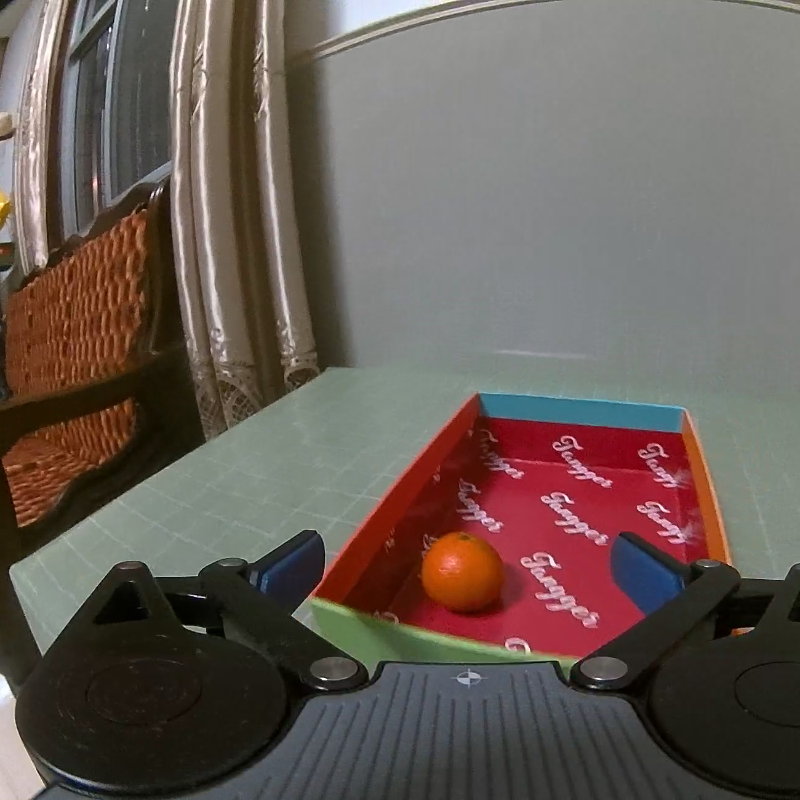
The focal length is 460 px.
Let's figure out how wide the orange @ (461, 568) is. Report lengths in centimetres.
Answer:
approx. 4.1 centimeters
